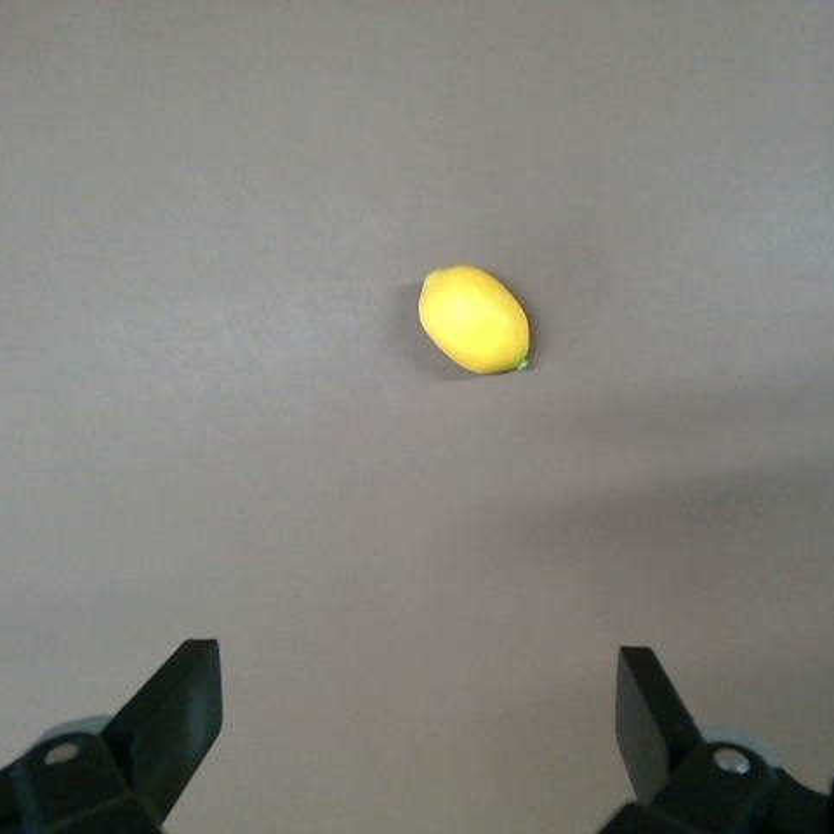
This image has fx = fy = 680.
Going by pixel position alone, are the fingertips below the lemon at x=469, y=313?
Yes.
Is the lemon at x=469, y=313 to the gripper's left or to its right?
Right.
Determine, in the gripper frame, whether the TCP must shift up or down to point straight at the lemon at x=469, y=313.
Up.
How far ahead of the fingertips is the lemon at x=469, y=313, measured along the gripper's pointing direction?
301 mm.
